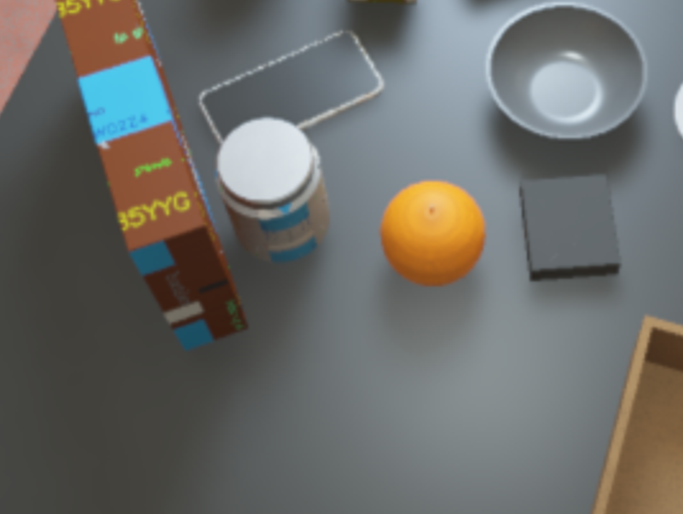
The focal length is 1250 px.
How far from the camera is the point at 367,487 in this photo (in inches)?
37.27

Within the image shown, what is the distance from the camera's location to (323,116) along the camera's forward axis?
3.521 ft

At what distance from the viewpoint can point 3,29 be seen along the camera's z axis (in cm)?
228.0

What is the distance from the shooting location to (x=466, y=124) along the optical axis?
3.498 ft

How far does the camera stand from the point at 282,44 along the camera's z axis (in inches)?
43.91

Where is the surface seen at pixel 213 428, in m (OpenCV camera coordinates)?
(-0.097, 0.130, 0.976)

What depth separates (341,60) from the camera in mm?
1094

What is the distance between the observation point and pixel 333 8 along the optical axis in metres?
1.127

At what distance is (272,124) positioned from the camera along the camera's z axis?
0.957m

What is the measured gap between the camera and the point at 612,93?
1.057m

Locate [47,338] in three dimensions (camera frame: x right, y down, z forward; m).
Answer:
(-0.231, 0.064, 1.019)

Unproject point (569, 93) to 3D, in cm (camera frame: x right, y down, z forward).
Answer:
(19.7, -14.2, 106.6)
